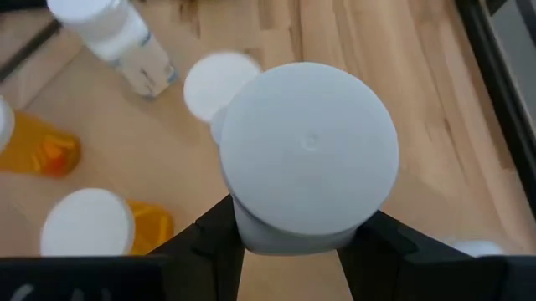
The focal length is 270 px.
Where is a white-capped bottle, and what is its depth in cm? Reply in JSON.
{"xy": [309, 155], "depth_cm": 6.2}
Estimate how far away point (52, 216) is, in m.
0.134
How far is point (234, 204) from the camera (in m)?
0.088
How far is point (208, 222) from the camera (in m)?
0.074
